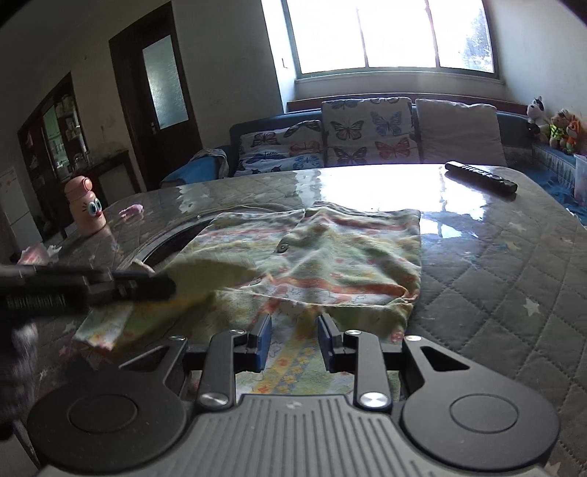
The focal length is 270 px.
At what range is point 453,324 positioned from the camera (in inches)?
7.78

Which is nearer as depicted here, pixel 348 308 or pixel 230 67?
pixel 348 308

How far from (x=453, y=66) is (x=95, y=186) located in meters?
4.172

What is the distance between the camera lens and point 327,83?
220.5 centimetres

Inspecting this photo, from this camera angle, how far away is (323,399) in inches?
2.18

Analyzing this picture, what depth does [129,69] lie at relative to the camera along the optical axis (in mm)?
2027

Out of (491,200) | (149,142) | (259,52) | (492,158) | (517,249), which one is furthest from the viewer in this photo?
(149,142)

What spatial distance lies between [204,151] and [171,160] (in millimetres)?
1087

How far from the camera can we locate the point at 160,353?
0.265ft

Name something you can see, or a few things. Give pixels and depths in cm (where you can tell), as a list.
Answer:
- floral button-up garment [330,257]: 29.7 cm
- quilted table [514,294]: 20.2 cm
- tissue pack [33,253]
- pink bottle [85,209]: 53.9 cm
- black remote [481,176]: 42.1 cm
- sleeve [206,272]

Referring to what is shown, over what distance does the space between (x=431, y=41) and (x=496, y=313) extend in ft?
9.515

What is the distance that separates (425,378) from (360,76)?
8.909 ft

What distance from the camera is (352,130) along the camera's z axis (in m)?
1.633

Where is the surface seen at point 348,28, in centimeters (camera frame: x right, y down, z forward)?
(54.1, -221.7, 194.4)

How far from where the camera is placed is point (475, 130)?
1.360 meters

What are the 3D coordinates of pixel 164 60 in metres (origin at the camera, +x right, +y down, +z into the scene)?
(-1.342, -2.018, 2.070)

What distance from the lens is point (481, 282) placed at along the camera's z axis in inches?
8.95

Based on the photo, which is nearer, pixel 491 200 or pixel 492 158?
pixel 491 200
